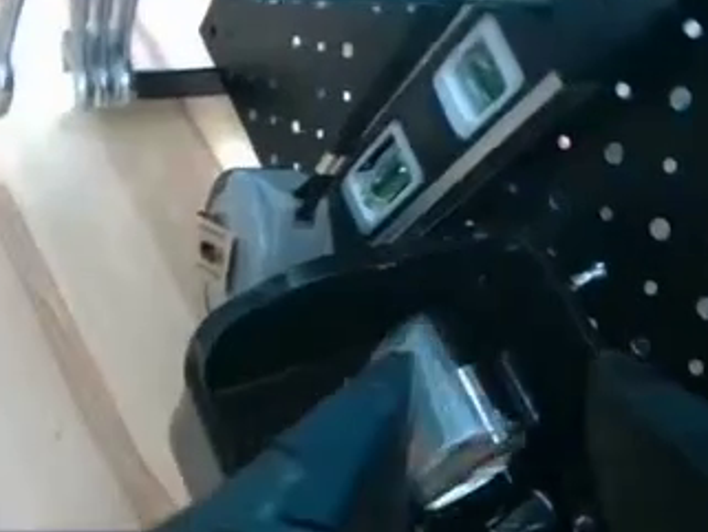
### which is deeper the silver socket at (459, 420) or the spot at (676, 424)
silver socket at (459, 420)

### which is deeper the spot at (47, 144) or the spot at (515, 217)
spot at (47, 144)

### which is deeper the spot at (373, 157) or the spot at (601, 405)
spot at (373, 157)

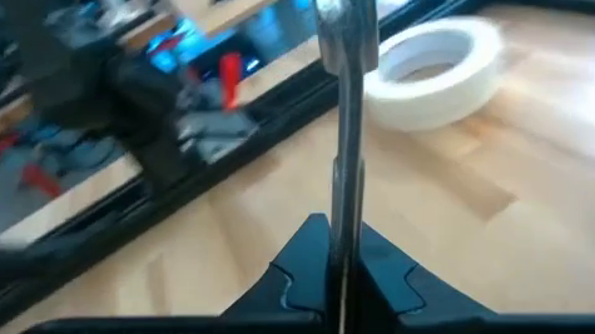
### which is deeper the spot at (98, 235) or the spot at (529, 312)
spot at (98, 235)

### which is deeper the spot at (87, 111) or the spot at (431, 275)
spot at (87, 111)

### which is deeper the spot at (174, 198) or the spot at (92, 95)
spot at (174, 198)

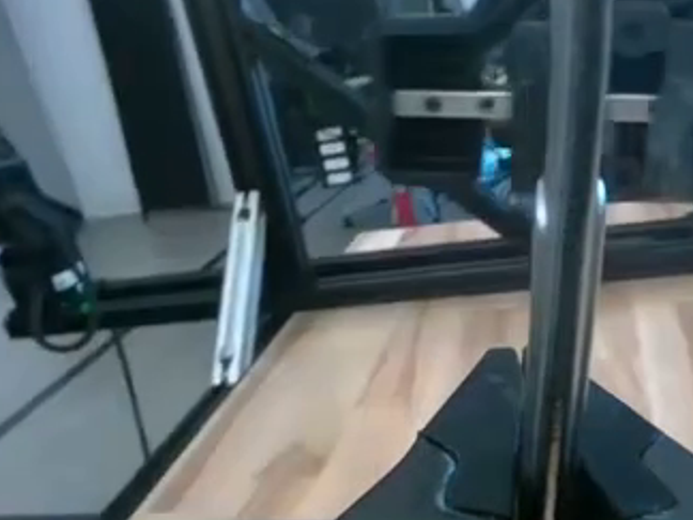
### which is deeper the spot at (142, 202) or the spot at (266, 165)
spot at (142, 202)

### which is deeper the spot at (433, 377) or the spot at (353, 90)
spot at (353, 90)

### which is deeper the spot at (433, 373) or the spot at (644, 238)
spot at (644, 238)

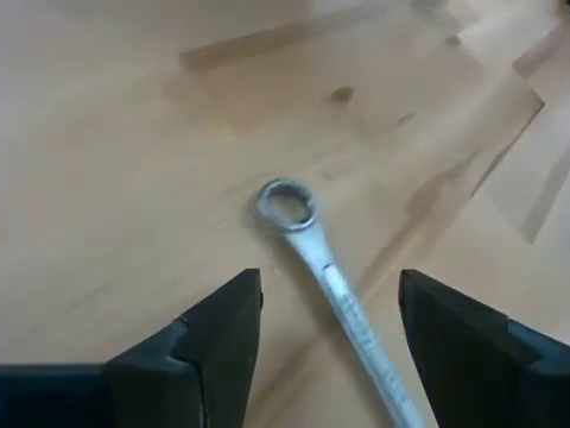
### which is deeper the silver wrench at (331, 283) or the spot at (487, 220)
spot at (487, 220)

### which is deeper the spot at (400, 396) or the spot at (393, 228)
spot at (393, 228)

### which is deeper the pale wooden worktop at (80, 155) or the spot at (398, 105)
spot at (398, 105)

